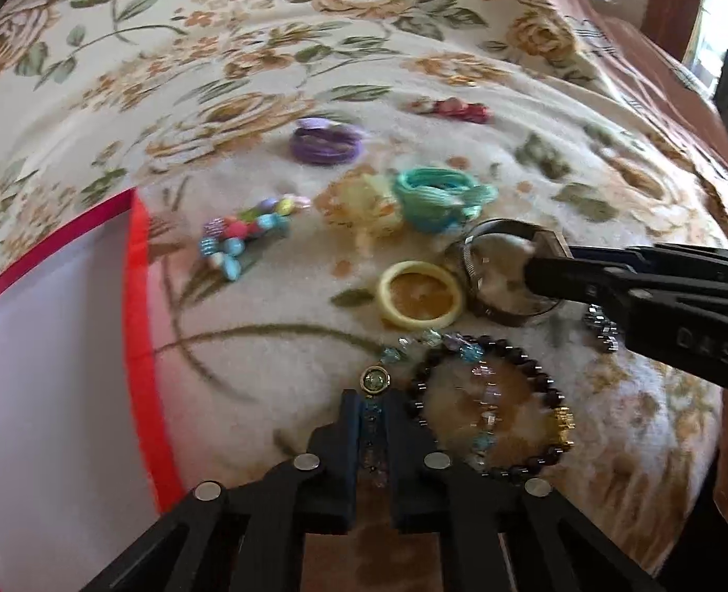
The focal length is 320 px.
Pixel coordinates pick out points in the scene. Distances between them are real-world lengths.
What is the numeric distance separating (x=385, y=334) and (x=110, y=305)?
0.509 ft

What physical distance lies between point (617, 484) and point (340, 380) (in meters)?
0.129

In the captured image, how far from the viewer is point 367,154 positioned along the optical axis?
20.0 centimetres

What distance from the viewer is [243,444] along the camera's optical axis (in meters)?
0.111

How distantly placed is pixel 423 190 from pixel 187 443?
157 mm

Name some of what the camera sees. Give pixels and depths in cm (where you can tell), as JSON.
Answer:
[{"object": "purple hair tie", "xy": [325, 142]}, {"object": "yellow ring", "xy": [420, 294]}, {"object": "light blue bead bracelet", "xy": [420, 339]}, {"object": "colourful bead clip", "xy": [247, 231], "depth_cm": 16.0}, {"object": "dark bead bracelet", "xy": [538, 362]}, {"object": "open red box", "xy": [142, 294], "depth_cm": 14.2}]

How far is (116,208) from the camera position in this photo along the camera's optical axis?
0.166m

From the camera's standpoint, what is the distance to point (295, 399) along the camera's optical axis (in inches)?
4.77

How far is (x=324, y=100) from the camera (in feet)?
0.794

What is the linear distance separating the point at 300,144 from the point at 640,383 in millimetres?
240

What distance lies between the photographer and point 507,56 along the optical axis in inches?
15.53

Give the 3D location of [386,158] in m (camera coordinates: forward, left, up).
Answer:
(0.198, -0.014, 0.090)

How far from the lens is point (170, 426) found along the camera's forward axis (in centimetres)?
11.5

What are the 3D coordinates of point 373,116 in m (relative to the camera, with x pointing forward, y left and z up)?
(0.225, -0.007, 0.140)

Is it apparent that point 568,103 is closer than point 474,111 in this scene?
No

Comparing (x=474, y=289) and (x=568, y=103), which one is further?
(x=568, y=103)

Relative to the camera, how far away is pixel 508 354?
125 millimetres

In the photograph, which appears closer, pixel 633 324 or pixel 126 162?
pixel 633 324
